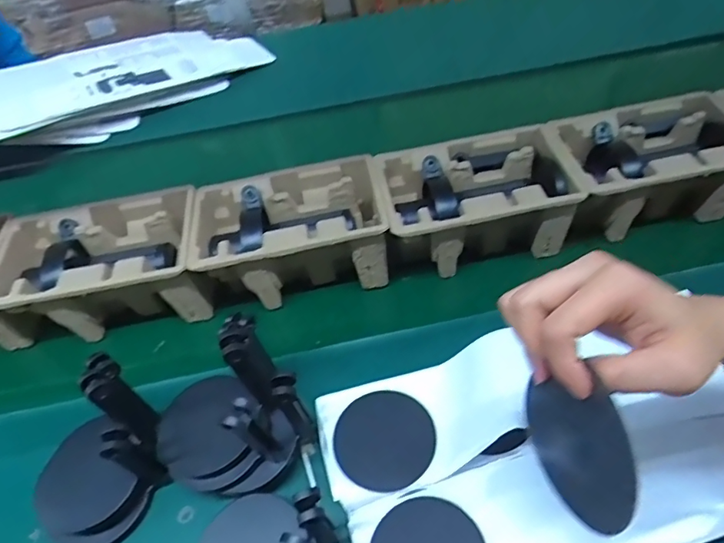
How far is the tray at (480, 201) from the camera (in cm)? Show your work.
Endpoints: (390, 231), (586, 194)
Actual span ≈ 25.2 cm
Span in pixels = √((586 − 390)² + (231 − 194)²) = 199 px
Focal length ≈ 490 px
Distance from the camera = focal length × actual span / span in pixels = 490 × 25.2 / 199 = 62.1 cm
